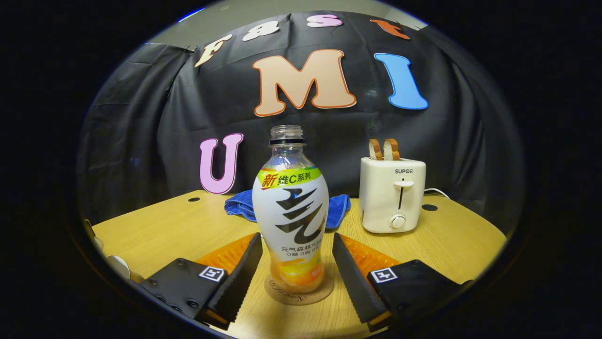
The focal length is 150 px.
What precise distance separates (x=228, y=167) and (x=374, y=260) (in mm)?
672

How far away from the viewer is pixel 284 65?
18.38 inches

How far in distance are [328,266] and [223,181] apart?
608 mm

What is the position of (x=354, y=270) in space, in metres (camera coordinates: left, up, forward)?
(-0.036, -0.077, 0.079)

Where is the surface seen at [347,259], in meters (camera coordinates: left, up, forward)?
(-0.037, -0.078, 0.097)

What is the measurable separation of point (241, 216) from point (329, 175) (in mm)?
358

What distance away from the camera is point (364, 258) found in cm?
9.5

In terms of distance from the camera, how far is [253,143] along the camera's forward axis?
61.5 centimetres

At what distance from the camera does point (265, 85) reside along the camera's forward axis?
0.498 m

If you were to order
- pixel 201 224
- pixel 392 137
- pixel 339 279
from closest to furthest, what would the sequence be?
pixel 339 279 < pixel 201 224 < pixel 392 137

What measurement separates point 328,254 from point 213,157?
0.727 metres

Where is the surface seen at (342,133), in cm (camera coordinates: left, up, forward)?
(-15.1, 16.7, 52.6)

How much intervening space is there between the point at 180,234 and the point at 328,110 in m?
0.644

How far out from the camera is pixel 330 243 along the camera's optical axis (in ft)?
0.858

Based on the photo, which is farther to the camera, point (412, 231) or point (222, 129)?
point (222, 129)

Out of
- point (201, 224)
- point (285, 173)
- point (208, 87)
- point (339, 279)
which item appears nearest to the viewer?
point (285, 173)

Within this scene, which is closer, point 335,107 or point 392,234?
point 392,234

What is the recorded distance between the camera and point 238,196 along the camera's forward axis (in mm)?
456

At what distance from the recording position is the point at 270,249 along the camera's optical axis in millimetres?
120

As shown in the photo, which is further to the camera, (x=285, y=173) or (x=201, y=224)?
(x=201, y=224)

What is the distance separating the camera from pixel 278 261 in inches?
4.68

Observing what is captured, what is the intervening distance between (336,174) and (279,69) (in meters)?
0.540

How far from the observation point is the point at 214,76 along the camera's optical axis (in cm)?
58.1
